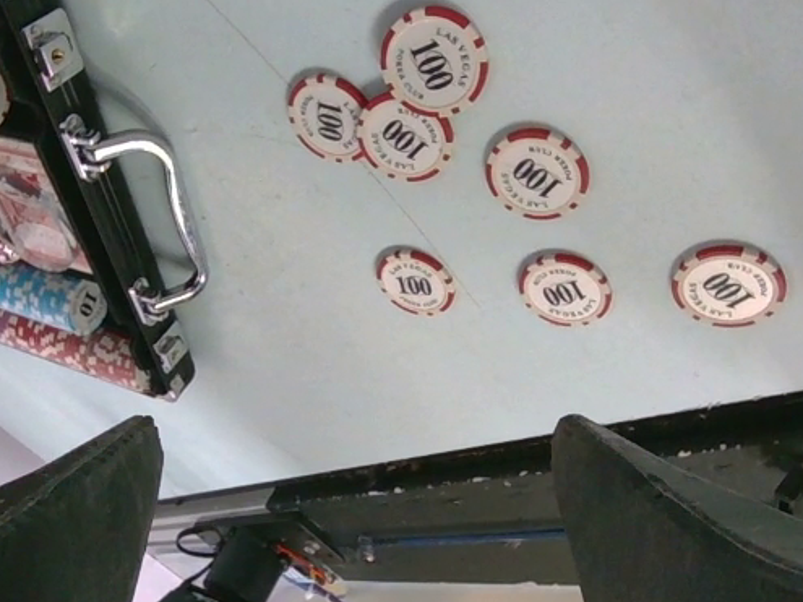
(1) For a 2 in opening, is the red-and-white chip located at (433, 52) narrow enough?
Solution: Yes
